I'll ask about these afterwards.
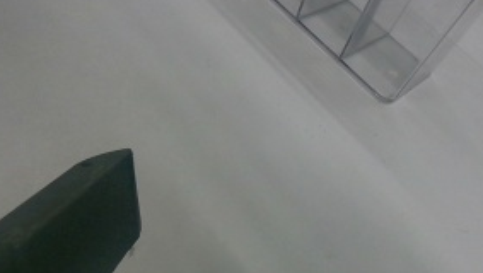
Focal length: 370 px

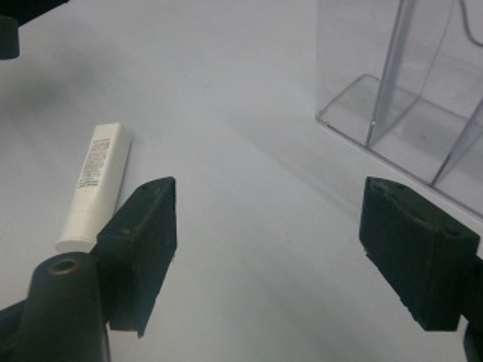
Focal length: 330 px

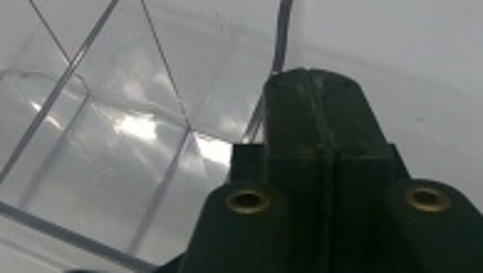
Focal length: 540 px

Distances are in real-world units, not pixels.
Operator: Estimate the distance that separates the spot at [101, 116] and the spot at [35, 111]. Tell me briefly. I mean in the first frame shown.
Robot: Around 2.8 centimeters.
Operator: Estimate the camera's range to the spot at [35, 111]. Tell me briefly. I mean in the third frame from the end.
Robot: That's 17.8 centimeters.
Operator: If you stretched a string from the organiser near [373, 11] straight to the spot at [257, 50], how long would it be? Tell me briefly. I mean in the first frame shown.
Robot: roughly 7.1 centimeters
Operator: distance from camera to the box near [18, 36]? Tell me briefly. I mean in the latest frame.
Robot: I'd estimate 22.4 centimeters.
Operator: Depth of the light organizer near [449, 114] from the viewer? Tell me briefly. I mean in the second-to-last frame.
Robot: 15.9 centimeters or so.
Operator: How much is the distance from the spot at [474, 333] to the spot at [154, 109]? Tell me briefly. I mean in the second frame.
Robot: About 23.7 centimeters.
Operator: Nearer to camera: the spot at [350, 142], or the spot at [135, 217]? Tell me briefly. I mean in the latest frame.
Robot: Closer: the spot at [350, 142]
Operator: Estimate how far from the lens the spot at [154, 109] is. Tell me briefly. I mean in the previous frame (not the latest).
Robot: I'd say 25.3 centimeters.
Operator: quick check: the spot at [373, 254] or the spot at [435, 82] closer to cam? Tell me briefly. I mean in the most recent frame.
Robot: Closer: the spot at [373, 254]
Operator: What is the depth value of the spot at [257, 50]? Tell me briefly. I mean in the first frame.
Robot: That's 22.7 centimeters.
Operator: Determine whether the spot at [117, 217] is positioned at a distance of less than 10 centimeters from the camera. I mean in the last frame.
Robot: nope
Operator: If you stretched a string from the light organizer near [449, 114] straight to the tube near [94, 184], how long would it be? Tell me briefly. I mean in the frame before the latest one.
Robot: roughly 19.4 centimeters
